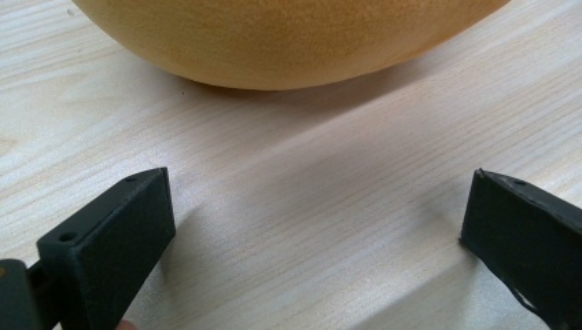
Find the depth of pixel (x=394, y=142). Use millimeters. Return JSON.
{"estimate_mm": 115}

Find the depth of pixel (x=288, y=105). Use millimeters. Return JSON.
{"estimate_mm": 123}

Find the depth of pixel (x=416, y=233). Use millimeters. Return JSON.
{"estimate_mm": 101}

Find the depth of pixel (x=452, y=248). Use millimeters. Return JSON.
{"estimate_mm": 99}

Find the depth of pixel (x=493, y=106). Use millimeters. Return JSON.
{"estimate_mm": 120}

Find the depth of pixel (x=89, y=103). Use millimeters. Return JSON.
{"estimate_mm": 123}

